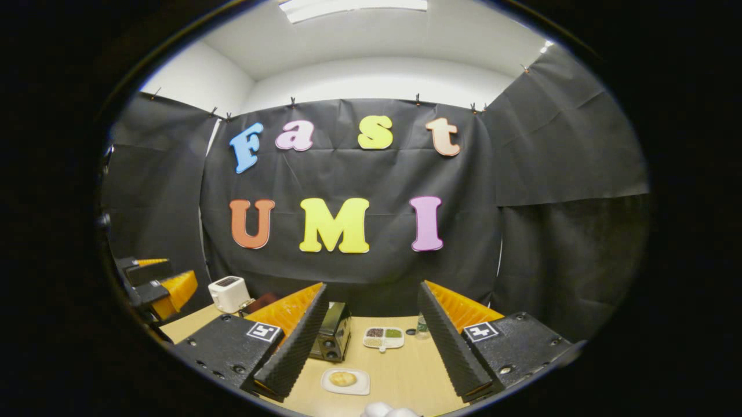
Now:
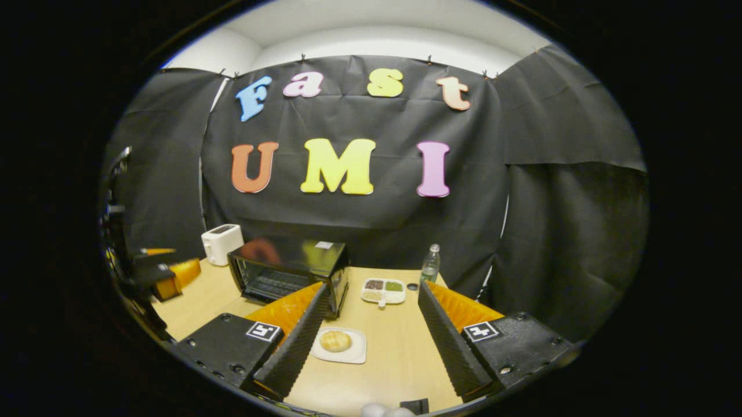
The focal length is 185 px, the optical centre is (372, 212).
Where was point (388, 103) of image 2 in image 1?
[379, 156]
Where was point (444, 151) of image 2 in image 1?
[436, 205]
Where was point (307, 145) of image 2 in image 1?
[303, 204]
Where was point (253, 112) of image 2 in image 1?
[247, 164]
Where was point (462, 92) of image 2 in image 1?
[452, 135]
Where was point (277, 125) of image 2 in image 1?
[272, 181]
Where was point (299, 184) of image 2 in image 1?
[298, 243]
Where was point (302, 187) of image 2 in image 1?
[301, 247]
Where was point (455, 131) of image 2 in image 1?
[446, 180]
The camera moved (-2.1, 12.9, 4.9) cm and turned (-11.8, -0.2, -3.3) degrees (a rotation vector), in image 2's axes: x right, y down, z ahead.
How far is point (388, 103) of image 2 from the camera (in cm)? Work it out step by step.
Match in image 1: (379, 156)
Lens distortion: too large to triangulate
Estimated depth ~ 81.3 cm
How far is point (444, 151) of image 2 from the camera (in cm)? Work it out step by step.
Match in image 1: (436, 205)
Lens distortion: too large to triangulate
Estimated depth ~ 83.3 cm
